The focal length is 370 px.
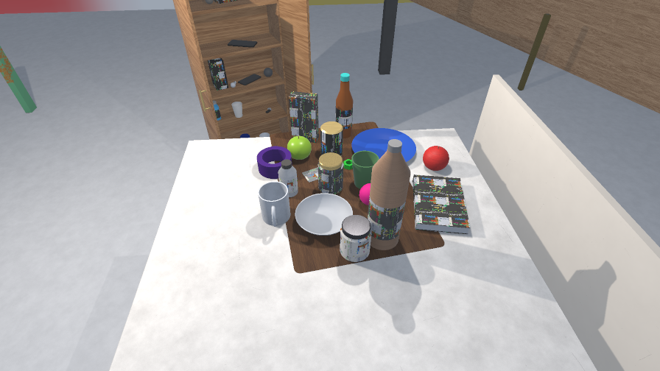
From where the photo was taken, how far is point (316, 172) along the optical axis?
3.981 feet

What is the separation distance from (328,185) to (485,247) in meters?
0.461

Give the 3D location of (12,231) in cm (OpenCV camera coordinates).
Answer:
(-174.6, 25.4, 205.8)

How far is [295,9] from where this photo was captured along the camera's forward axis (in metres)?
1.934

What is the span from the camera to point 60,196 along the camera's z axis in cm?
226.2

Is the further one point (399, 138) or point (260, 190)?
point (399, 138)

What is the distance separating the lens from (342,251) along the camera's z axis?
0.947 meters

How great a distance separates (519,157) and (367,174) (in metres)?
0.480

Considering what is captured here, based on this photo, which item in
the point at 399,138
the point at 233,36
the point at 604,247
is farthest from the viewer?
the point at 233,36

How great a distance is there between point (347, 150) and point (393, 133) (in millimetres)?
189

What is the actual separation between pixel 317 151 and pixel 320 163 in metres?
0.234

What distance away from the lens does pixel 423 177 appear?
3.790ft

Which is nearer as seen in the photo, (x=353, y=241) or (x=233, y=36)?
(x=353, y=241)

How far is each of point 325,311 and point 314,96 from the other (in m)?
0.696

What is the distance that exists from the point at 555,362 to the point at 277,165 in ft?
2.804

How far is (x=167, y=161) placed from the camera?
2.517m

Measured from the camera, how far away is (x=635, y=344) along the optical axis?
77.2 cm

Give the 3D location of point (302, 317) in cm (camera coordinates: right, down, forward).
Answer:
(-6.2, 29.7, 83.8)

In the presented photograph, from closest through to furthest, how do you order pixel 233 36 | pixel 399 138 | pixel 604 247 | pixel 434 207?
pixel 604 247 < pixel 434 207 < pixel 399 138 < pixel 233 36

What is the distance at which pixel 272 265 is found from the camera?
944mm

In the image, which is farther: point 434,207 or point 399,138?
point 399,138

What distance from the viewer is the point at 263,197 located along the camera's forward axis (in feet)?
3.444

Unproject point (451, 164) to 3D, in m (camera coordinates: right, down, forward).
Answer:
(0.406, -0.070, 1.244)
